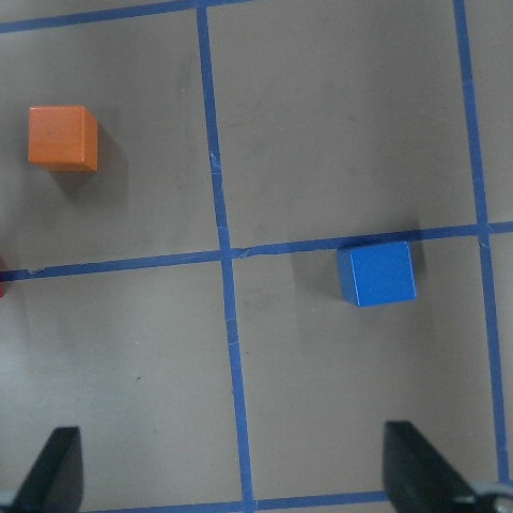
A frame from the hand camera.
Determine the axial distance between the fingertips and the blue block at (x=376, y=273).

About 25.7 cm.

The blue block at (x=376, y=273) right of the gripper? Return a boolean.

True

